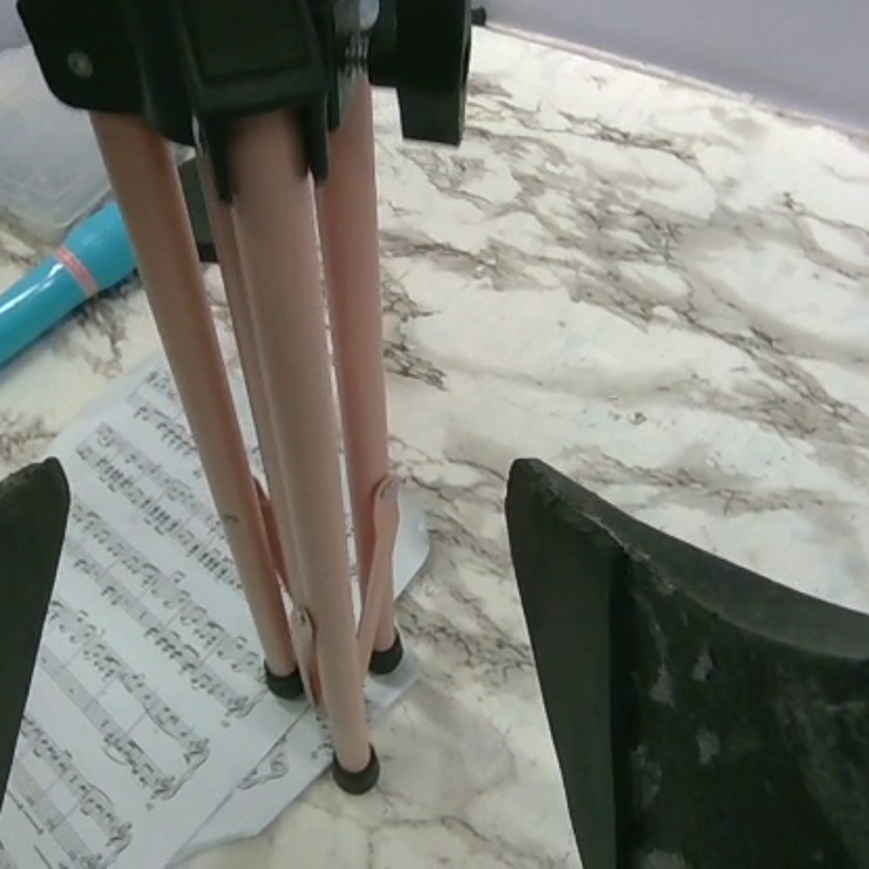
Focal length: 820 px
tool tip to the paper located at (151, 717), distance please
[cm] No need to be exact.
Approx. 27 centimeters.
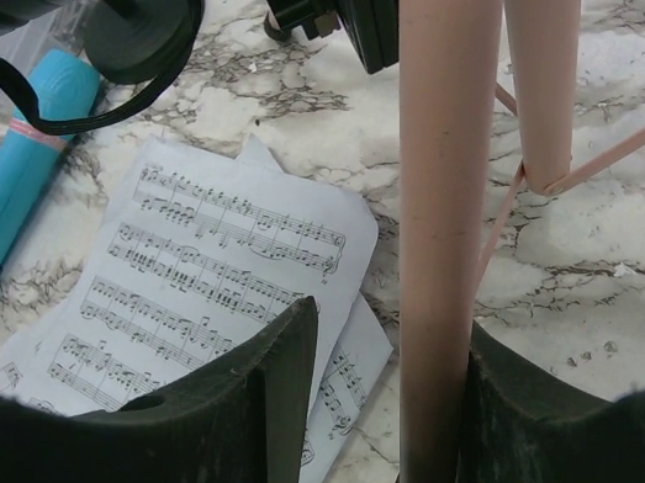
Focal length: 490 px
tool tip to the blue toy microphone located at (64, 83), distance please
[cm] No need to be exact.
Approx. 35 centimeters.
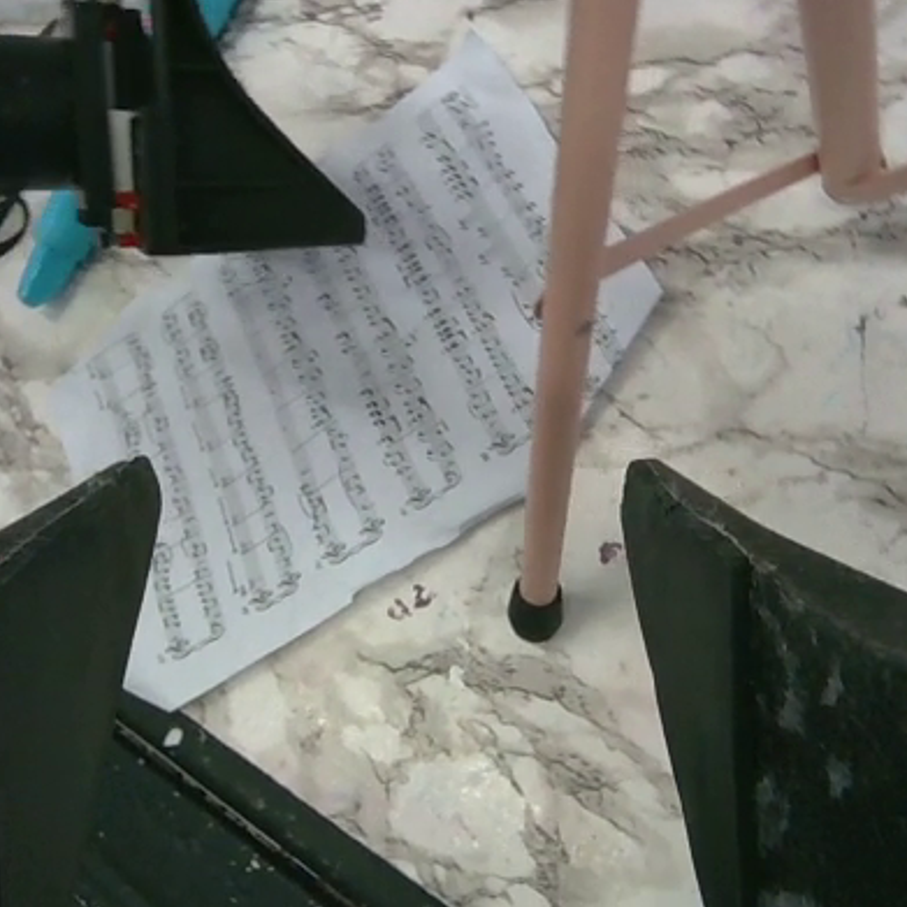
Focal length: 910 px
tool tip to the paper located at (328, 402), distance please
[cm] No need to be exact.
Approx. 27 centimeters.
